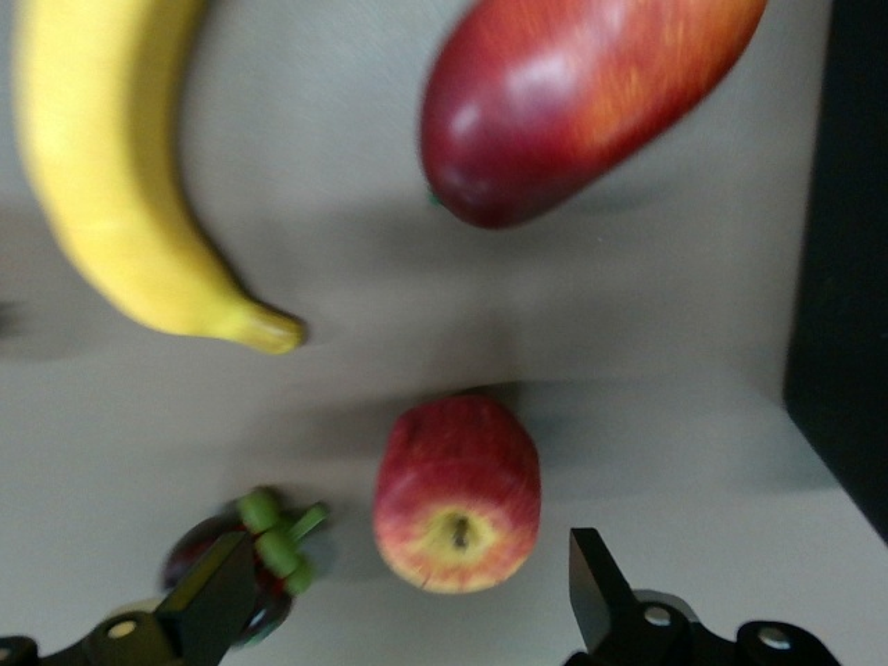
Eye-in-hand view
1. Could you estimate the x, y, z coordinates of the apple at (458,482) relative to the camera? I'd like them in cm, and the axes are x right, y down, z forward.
(0.4, 5.1, 19.1)
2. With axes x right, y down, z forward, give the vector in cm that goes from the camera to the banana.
(-10.6, -8.4, 16.2)
